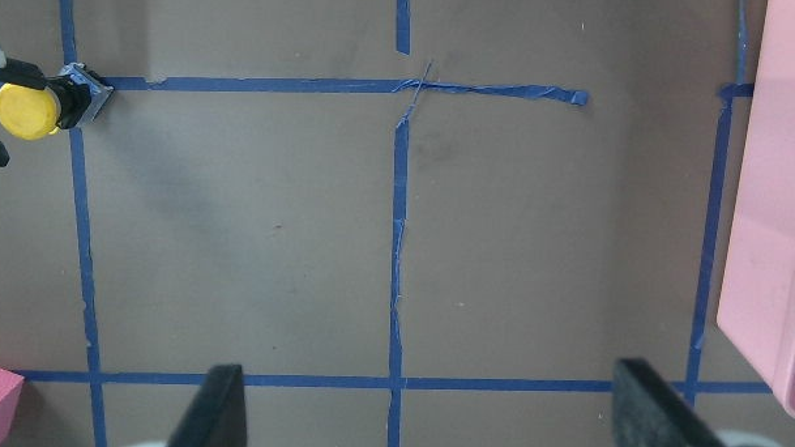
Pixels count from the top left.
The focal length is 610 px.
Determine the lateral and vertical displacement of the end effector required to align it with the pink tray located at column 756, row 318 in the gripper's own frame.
Right by 9.5 in / down by 3.0 in.
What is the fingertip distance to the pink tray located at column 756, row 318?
Roughly 13.9 in.
